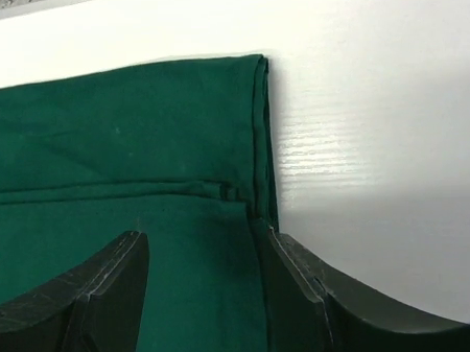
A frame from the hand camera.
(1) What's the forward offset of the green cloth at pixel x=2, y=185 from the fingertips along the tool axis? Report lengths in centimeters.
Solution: It's 6.1 centimeters.
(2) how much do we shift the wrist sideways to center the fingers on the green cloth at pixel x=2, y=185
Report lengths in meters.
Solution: Best guess: 0.108 meters to the left.
